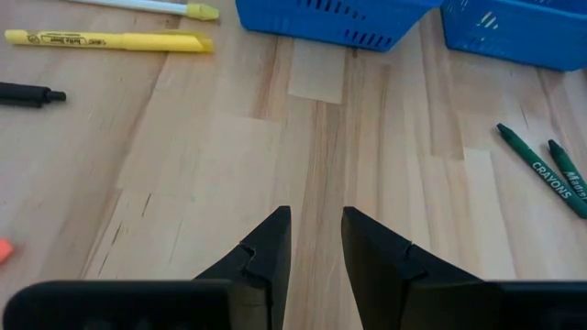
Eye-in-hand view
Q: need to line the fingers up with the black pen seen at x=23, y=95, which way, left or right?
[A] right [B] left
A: [B]
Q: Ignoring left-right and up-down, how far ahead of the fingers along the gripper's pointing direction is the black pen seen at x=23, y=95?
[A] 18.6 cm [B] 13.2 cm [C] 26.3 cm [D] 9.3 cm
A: [D]
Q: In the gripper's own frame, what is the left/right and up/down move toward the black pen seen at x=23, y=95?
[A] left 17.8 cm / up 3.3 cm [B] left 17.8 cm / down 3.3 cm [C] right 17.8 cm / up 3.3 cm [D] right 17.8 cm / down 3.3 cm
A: [A]
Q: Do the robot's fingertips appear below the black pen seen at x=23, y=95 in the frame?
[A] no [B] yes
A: [B]
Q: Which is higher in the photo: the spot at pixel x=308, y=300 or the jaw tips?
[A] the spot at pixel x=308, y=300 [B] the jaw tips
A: [B]
